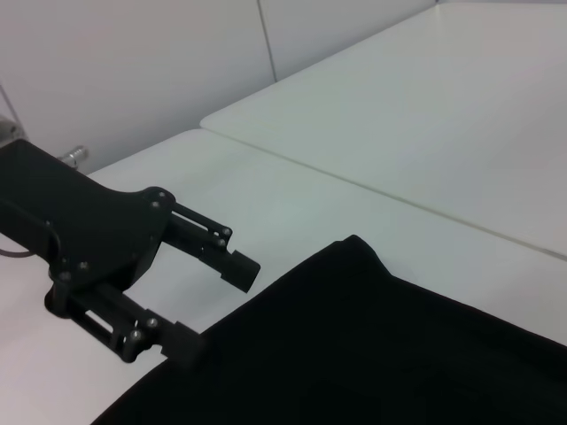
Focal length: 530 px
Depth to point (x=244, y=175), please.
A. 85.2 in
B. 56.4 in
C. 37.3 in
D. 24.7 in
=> D.
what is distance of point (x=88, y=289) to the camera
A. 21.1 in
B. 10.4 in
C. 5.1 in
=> B.
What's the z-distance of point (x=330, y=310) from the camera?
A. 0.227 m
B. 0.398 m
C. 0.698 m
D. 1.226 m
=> B.
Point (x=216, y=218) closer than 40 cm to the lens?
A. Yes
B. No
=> B.
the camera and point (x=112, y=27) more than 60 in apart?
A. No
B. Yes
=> A.
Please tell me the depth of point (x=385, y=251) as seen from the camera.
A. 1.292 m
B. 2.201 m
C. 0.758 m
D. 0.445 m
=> D.
